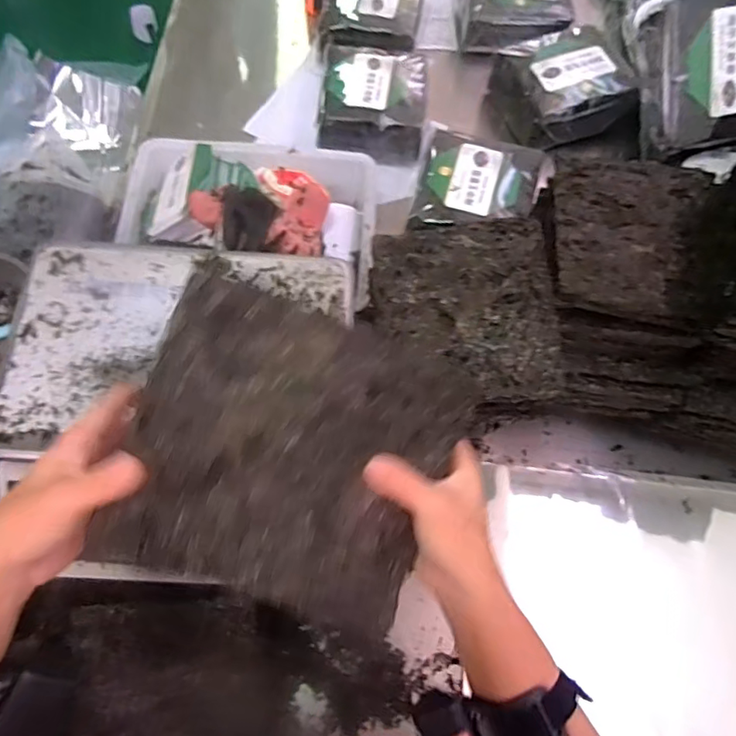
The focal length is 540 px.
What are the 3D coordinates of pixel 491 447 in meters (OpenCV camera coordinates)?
(0.177, 0.121, 0.790)

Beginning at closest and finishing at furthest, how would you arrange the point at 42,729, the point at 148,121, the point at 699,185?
1. the point at 42,729
2. the point at 699,185
3. the point at 148,121

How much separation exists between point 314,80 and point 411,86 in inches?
7.43

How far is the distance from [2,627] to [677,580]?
30.79 inches

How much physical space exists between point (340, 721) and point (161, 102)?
1.168 m

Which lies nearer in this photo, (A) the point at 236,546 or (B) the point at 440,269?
(A) the point at 236,546

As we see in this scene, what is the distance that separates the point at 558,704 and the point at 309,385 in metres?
0.253

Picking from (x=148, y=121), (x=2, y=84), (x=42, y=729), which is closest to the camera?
(x=42, y=729)

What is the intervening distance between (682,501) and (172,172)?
874 mm

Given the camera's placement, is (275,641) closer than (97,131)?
Yes

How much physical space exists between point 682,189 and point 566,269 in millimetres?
190

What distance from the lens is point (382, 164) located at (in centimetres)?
97.0

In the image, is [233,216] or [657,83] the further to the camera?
[657,83]

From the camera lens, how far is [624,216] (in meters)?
0.638

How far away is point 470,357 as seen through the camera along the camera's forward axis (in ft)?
1.818

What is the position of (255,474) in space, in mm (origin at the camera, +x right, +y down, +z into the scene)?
(-70, 66, 317)

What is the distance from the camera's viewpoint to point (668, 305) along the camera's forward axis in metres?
0.593

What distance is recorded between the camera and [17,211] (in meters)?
0.799

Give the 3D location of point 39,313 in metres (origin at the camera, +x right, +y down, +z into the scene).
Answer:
(-0.317, -0.051, 0.503)

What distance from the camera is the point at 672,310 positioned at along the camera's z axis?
1.948ft

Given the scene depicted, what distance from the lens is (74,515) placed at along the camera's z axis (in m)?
0.276

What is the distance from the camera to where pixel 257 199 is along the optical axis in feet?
2.258

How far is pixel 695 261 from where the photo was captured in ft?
2.025
